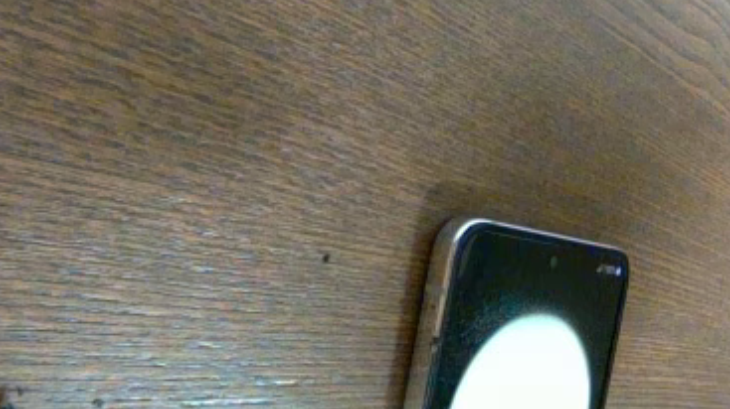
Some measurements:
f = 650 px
**Question:** Determine the additional camera distance of the spot at pixel 679,332 over the spot at pixel 613,66.
1: 7 centimeters
2: 2 centimeters
3: 4 centimeters
4: 14 centimeters
**Answer:** 3

**Question:** Determine the additional camera distance of the spot at pixel 645,286 over the spot at pixel 46,195.
1: 20 centimeters
2: 11 centimeters
3: 6 centimeters
**Answer:** 2

**Question:** Determine the additional camera distance of the spot at pixel 380,310 over the spot at pixel 211,76. Answer in cm. A rough figure will do.
**Answer:** 3 centimeters

**Question:** Estimate how far from the lens the spot at pixel 235,94 is.
1: 11 centimeters
2: 24 centimeters
**Answer:** 1

**Question:** Any idea how far the spot at pixel 380,310 is from the spot at pixel 211,76?
1: 6 centimeters
2: 4 centimeters
**Answer:** 1

